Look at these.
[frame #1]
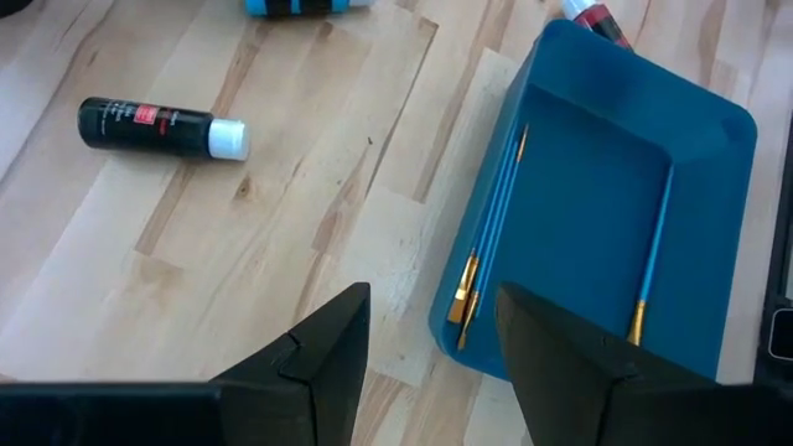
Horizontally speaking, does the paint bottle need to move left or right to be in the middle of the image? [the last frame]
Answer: right
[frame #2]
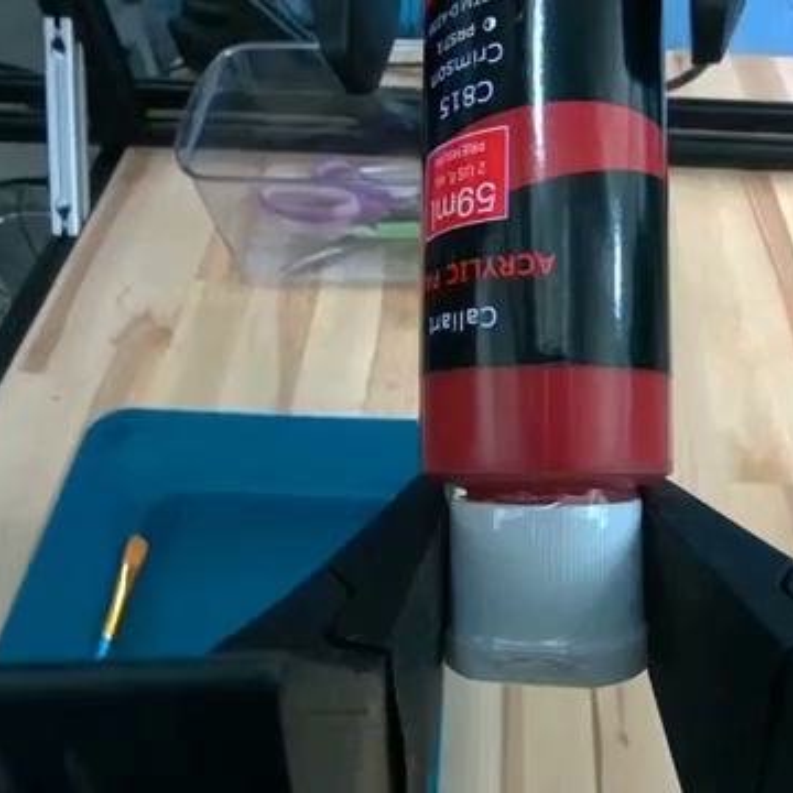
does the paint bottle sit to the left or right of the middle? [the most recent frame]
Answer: right
